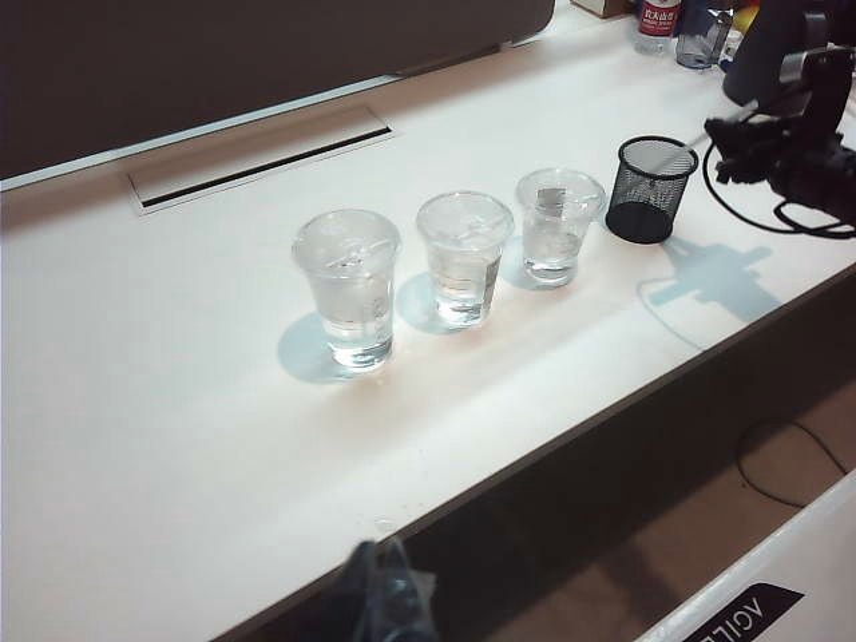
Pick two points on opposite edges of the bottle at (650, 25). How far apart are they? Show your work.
True span ≈ 6.1 cm
Opposite edges: (638, 24), (672, 28)
Apparent span = √((672 − 638)² + (28 − 24)²) = 34 px
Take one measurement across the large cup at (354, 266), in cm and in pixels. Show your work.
True span ≈ 15.7 cm
Opposite edges: (332, 211), (389, 353)
Apparent span = √((389 − 332)² + (353 − 211)²) = 153 px
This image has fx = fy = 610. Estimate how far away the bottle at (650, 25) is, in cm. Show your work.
Depth = focal length × true span ÷ apparent span = 610 × 6.1 ÷ 34 = 109.4 cm
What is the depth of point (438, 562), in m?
1.368
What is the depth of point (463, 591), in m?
1.326
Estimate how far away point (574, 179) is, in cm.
67.1
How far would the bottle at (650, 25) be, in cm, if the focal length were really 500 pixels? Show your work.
Depth = focal length × true span ÷ apparent span = 500 × 6.1 ÷ 34 = 89.7 cm
